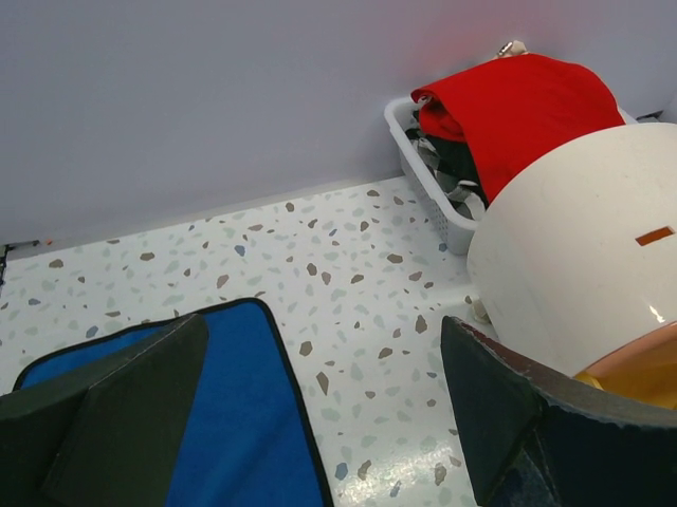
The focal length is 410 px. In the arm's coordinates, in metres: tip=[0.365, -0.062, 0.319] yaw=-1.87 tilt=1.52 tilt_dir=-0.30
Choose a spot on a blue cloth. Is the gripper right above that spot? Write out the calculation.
Blue cloth: pixel (245, 454)
Going straight down, the gripper lands at: (331, 487)
Offset right in the picture ≈ -0.083 m
Offset up in the picture ≈ 0.027 m
Picture right, in the arm's axes = (cos(yaw), sin(yaw)) = (cos(-1.87), sin(-1.87)) = (-0.295, -0.956)
Picture up, in the arm's axes = (-sin(yaw), cos(yaw)) = (0.956, -0.295)
Move = offset right × picture right + offset up × picture up = -0.083 × (-0.295, -0.956) + 0.027 × (0.956, -0.295) = (0.050, 0.071) m
Target = tip + move = (0.365, -0.062) + (0.050, 0.071) = (0.415, 0.009) m
Length of the move = √(0.050² + 0.071²) = 0.087 m
Lined up (within 0.02 m)? 0.087 ≥ 0.02, so no
